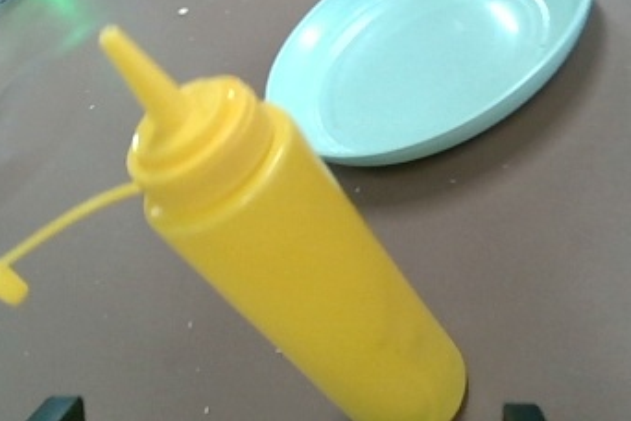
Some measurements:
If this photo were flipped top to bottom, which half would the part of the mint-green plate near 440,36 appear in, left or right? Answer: Right.
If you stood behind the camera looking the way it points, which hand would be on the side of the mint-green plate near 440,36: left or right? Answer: Right.
